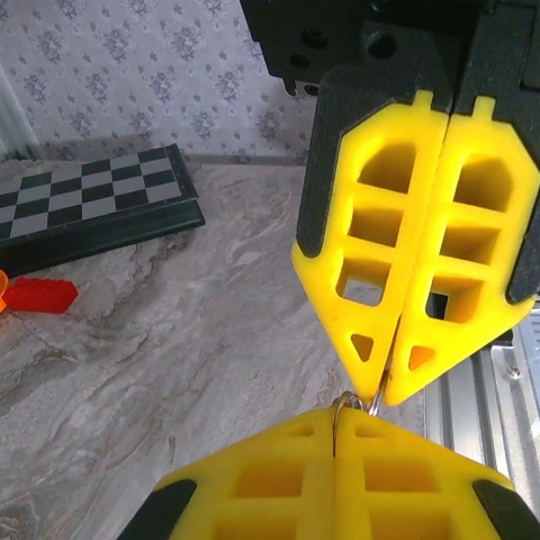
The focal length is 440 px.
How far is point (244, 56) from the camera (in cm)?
67.7
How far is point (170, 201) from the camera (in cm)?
55.0
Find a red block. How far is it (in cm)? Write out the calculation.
Position in the image: (29, 295)
Edges: (5, 293), (75, 297)
Size in pixels = √((75 − 5)² + (297 − 293)²) = 70 px
True size ≈ 7.2 cm
Distance = focal length × true size / size in pixels = 440 × 7.2 / 70 = 45.3 cm
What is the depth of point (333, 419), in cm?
8.4
